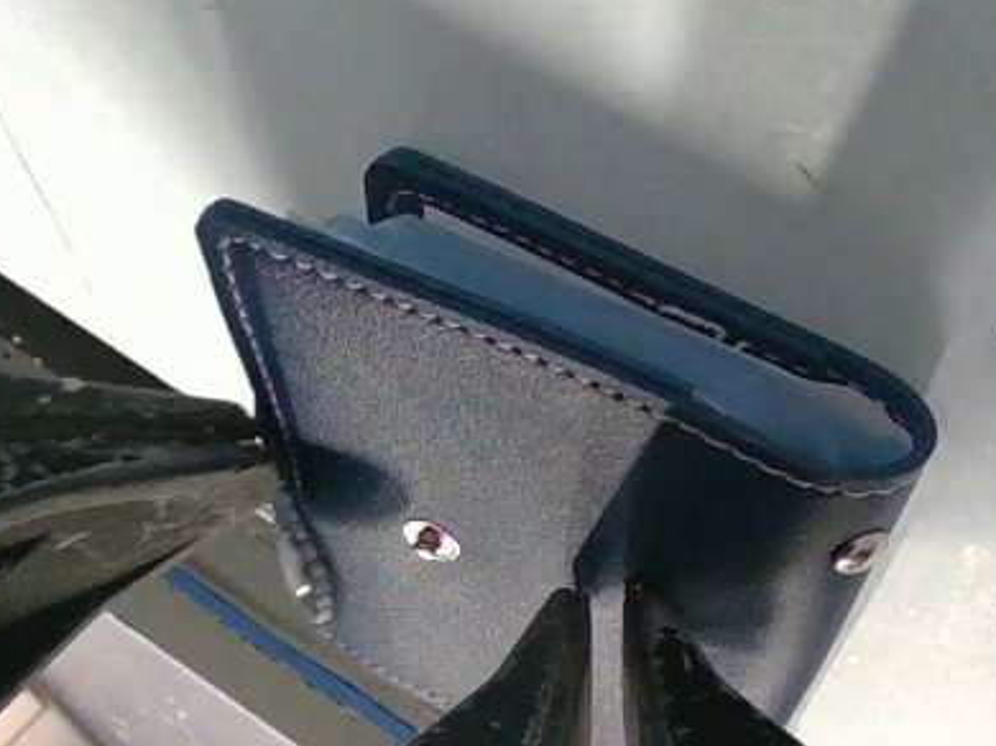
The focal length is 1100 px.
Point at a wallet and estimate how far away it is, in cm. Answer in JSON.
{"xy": [552, 422], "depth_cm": 12.0}
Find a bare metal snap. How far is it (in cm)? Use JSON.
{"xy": [432, 542], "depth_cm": 15.0}
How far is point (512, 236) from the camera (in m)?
0.121
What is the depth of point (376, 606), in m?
0.171
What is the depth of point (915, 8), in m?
0.086
